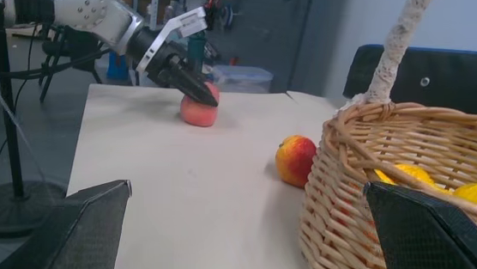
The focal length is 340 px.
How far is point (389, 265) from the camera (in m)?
0.090
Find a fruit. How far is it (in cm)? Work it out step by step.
Location: (296, 150)
Opposite edges: (286, 182), (301, 136)
Span in the image = sqrt((301 - 286)^2 + (182 - 136)^2) = 48 px
Real span ≈ 5.2 cm
Distance = focal length * real span / span in the image = 340 * 5.2 / 48 = 36.8 cm
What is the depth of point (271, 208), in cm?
33.9
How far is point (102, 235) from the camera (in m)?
0.079
